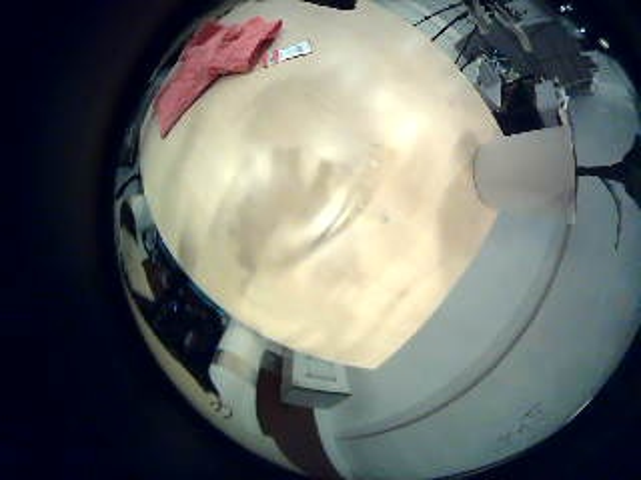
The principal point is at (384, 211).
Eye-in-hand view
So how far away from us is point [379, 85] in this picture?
Close to 0.214 m.
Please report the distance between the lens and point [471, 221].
Its depth is about 0.320 m.
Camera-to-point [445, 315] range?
Maybe 0.642 m.
